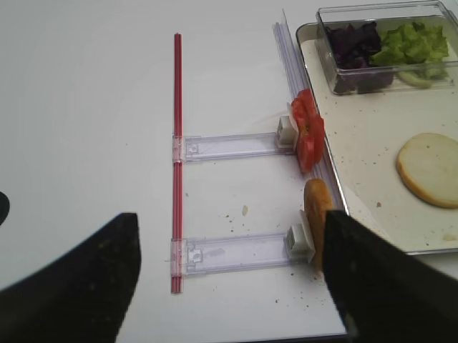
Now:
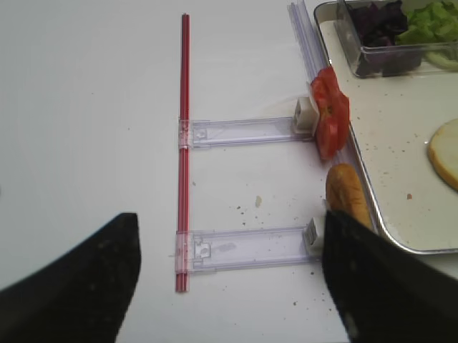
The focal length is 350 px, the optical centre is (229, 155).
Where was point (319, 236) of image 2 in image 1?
[297, 242]
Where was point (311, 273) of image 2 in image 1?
[291, 274]
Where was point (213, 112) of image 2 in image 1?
[204, 128]
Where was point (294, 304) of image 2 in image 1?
[276, 301]
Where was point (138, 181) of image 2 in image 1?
[136, 193]
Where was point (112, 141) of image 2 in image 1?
[112, 156]
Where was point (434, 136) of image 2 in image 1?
[401, 150]
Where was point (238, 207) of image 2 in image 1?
[227, 216]
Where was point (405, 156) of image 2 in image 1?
[376, 167]
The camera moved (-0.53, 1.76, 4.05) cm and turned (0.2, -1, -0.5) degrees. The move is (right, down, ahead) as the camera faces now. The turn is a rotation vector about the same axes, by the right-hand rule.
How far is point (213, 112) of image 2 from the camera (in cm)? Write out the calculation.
Same point in image 1: (204, 128)
Lens distortion: small
Without the rotation = (204, 128) rotated by (-0.2, 1, 0.5) degrees = (210, 129)
Disparity in y = 129 - 112 = 17 px
Pixels from centre = 129 - 155 = -26 px
Depth = (focal length × move down - pixels from centre × move ahead) / disparity = (350 × 1.76 - (-26) × 4.05) / 17 = (616 - (-105.3)) / 17 = 721.3 / 17 = 42.4 cm
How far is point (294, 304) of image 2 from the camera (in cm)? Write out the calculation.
Same point in image 1: (276, 301)
Lens distortion: small
Without the rotation = (276, 301) rotated by (-0.2, 1, 0.5) degrees = (281, 303)
Disparity in x = 281 - 294 = -13 px
Pixels from centre = 281 - 229 = 52 px
Depth = (focal length × move right - pixels from centre × move ahead) / disparity = (350 × (-0.53) - 52 × 4.05) / (-13) = (-185.5 - 210.6) / (-13) = -396.1 / (-13) = 30.5 cm
